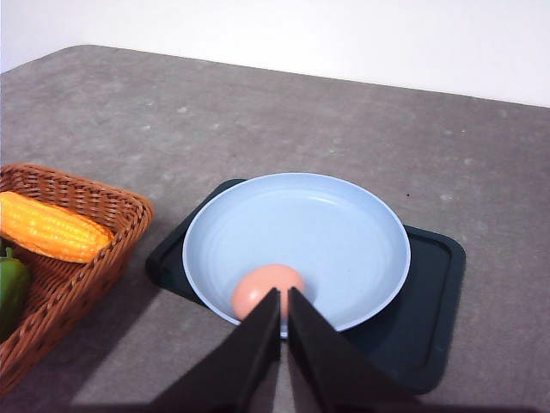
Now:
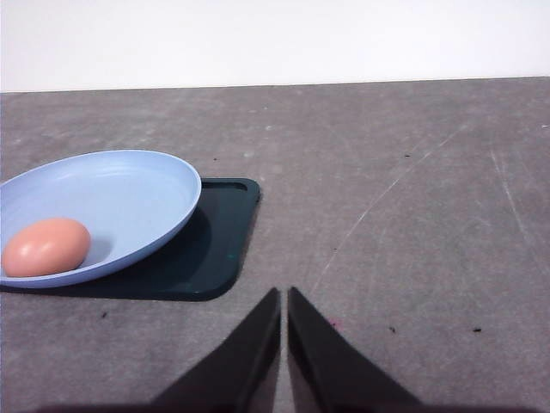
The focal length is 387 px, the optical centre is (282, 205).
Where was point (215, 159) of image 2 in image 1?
[408, 195]
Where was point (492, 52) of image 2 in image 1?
out of view
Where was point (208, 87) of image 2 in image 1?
[395, 86]
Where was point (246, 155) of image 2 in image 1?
[443, 197]
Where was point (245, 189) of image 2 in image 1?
[448, 253]
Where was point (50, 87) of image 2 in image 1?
[239, 61]
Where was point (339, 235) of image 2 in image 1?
out of view
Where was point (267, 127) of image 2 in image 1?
[466, 161]
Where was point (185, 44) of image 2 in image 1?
[384, 39]
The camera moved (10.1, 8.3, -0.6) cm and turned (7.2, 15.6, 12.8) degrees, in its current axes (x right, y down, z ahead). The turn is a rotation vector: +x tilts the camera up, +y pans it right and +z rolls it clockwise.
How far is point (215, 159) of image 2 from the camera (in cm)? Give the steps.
Same point in image 1: (408, 195)
Lens distortion: small
Without the rotation = (408, 195) rotated by (-7.2, -15.6, -12.8) degrees = (300, 228)
Parallax in x = 300 - 215 = 85 px
Pixels from centre = 300 - 282 = 18 px
Depth = (focal length · move right - pixels from centre · move ahead) / parallax = (387 · 10.1 - 18 · (-0.6)) / 85 = (3908.7 - (-10.8)) / 85 = 3919.5 / 85 = 46.1 cm
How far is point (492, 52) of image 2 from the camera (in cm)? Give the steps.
Same point in image 1: out of view, so can't triangulate
Depth by eye ≈ 65.0 cm
